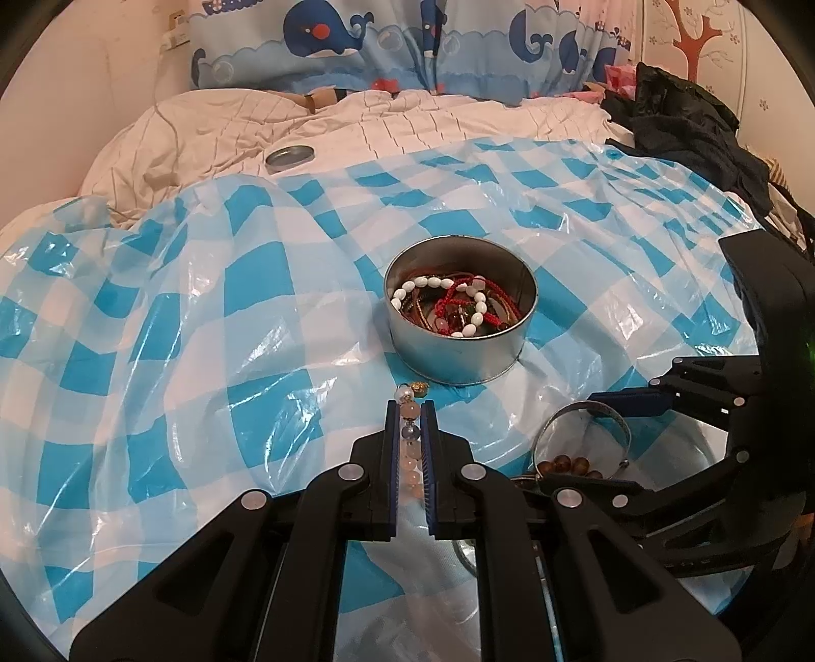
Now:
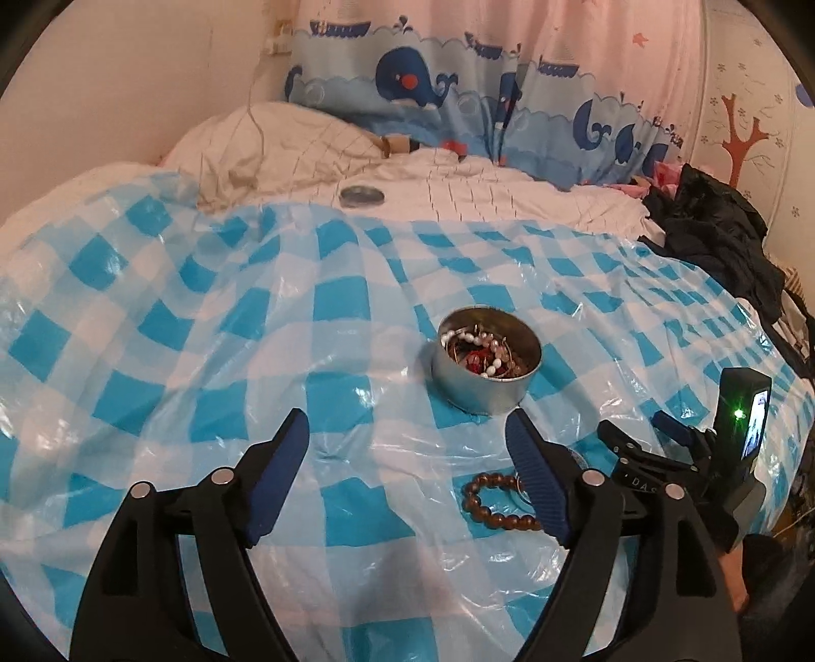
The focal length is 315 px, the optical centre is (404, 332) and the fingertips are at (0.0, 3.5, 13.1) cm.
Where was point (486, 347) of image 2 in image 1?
[460, 289]
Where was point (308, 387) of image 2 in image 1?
[234, 406]
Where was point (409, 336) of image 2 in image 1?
[352, 300]
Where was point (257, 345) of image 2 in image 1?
[174, 364]
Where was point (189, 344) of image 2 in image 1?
[113, 383]
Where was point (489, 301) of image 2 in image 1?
[449, 229]
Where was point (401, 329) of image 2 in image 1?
[340, 294]
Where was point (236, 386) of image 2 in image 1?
[158, 423]
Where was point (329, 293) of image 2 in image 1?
[241, 273]
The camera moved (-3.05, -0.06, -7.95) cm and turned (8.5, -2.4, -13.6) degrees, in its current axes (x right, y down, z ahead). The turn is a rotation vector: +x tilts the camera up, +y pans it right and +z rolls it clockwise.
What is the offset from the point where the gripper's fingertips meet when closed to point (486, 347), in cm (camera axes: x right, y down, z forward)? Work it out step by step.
Same point in image 1: (460, 289)
Lens distortion: too large to triangulate
Estimated depth: about 30.2 cm
Right of the camera = (x - centre x) * depth / focal length = (486 - 404) * 30.2 / 315 = 7.9 cm
Down from the camera = (y - centre y) * depth / focal length = (347 - 332) * 30.2 / 315 = 1.4 cm
From the fingertips = (right, down, depth) - fingertips = (7.9, 1.4, 30.2) - (0.0, 3.5, 13.1) = (7.9, -2.1, 17.1) cm
Between the fingers? no
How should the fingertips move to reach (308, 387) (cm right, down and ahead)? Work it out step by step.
Same point in image 1: (234, 406)
Lens distortion: too large to triangulate
Estimated depth: about 24.6 cm
Right of the camera: about -7.8 cm
Down from the camera: about 4.5 cm
From the fingertips = (right, down, depth) - fingertips = (-7.8, 4.5, 24.6) - (0.0, 3.5, 13.1) = (-7.8, 1.0, 11.5) cm
Between the fingers? no
